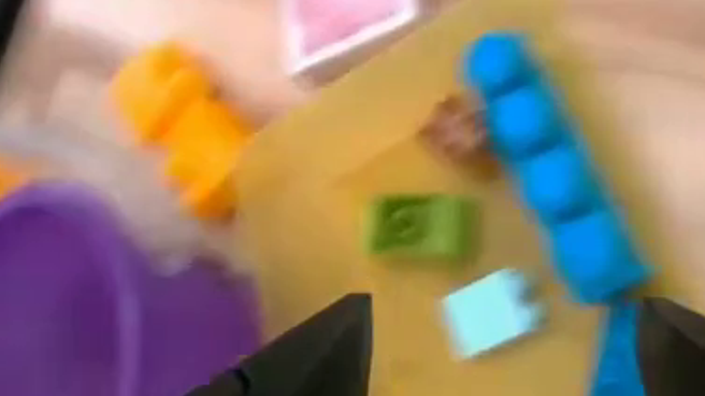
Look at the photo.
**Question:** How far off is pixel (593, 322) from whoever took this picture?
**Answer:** The range from the camera to pixel (593, 322) is 269 mm.

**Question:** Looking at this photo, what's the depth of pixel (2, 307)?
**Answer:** Pixel (2, 307) has a depth from the camera of 345 mm.

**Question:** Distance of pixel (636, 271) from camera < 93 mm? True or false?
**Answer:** False

